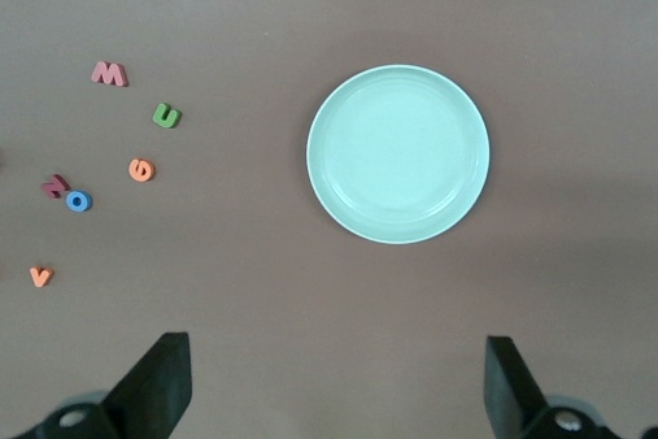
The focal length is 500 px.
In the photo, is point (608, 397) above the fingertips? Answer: No.
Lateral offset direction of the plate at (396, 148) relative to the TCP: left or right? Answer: Right.
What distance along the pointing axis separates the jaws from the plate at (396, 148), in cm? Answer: About 40.8 centimetres.
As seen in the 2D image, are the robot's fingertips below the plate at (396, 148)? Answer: Yes.
